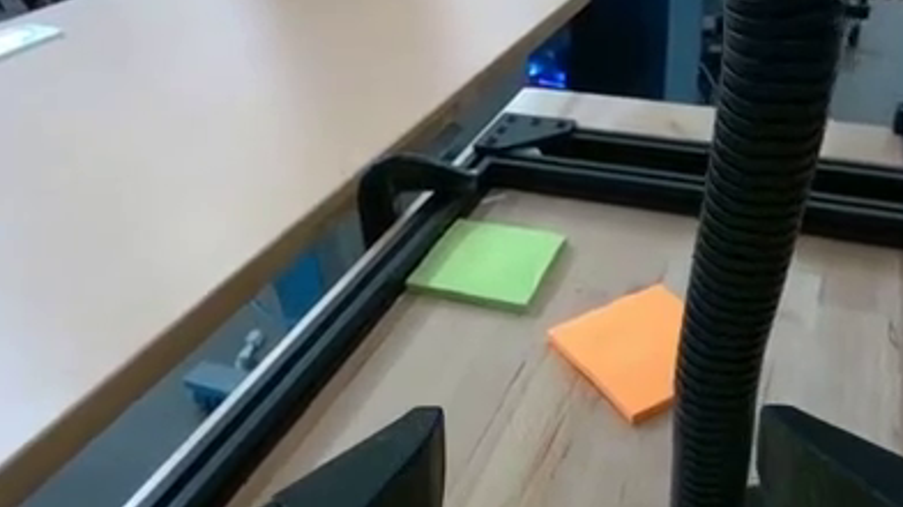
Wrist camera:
<question>If the picture were mirrored top-to-bottom, would the orange sticky note at (627, 351) then sit nearer the bottom edge than the green sticky note at (491, 261)?</question>
<answer>No.</answer>
<question>Laying a cloth over one half of the frame, right or left, which half leaves the orange sticky note at (627, 351) uncovered?</question>
<answer>Left.</answer>
<question>To move the green sticky note at (491, 261) onto the spot of the orange sticky note at (627, 351) by the shortest path, which way does it go in the image, left or right?</question>
<answer>Right.</answer>
<question>From the camera's view, to sweep the green sticky note at (491, 261) away from the gripper, do you sweep to the right?</question>
<answer>No.</answer>
